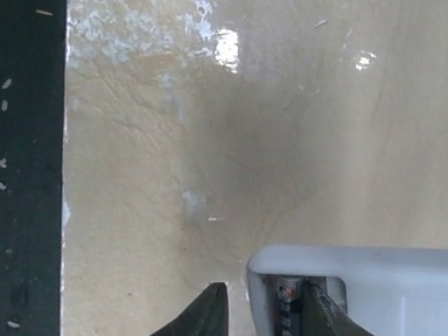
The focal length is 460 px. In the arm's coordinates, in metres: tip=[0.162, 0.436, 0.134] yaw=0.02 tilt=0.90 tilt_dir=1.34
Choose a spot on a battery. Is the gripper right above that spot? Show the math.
Battery: pixel (288, 285)
Going straight down, the gripper lands at: (263, 292)
Offset right in the picture ≈ 0.006 m
Offset up in the picture ≈ 0.003 m
Picture right, in the arm's axes = (cos(yaw), sin(yaw)) = (cos(0.02), sin(0.02)) = (1.000, 0.020)
Picture up, in the arm's axes = (-sin(yaw), cos(yaw)) = (-0.020, 1.000)
Move = offset right * picture right + offset up * picture up = 0.006 * (1.000, 0.020) + 0.003 * (-0.020, 1.000) = (0.006, 0.003) m
New position = tip + move = (0.162, 0.436) + (0.006, 0.003) = (0.168, 0.439) m
Distance to move = sqrt(0.006^2 + 0.003^2) = 0.007 m
Lined up (within 0.02 m)? 0.007 < 0.02, so yes
